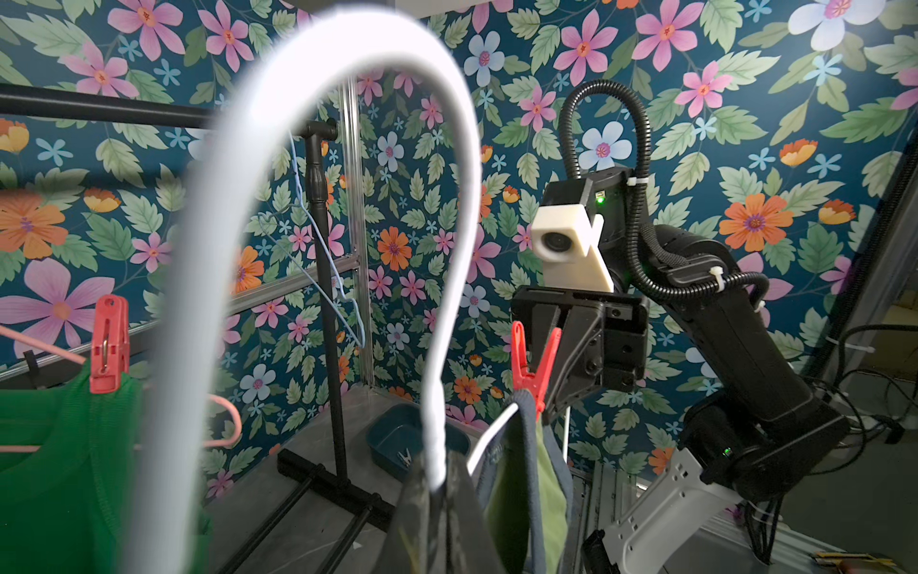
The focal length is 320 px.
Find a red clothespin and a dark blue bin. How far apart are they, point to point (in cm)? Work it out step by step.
Red clothespin: pixel (110, 355), depth ≈ 19.9 cm
Dark blue bin: pixel (393, 435), depth ≈ 85.9 cm
Gap across the image ≈ 33.7 cm
Depth gap = 85.9 − 19.9 = 66.0 cm
Distance = √(gap across the image² + depth gap²) = √(33.7² + 66.0²) = 74.1 cm
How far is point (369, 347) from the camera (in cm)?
105.4
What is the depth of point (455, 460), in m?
0.09
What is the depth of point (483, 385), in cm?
91.2
